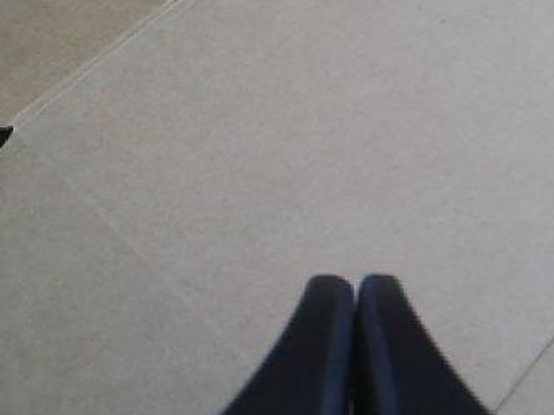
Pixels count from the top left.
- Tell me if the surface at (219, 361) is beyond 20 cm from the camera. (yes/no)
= Yes
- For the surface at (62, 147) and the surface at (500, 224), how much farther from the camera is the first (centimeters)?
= 4.5
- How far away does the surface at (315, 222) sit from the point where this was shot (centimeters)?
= 27.0
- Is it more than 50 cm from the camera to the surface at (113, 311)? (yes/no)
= No
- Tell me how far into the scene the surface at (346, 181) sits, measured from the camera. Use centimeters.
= 27.4
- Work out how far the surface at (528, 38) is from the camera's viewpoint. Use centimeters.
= 28.6
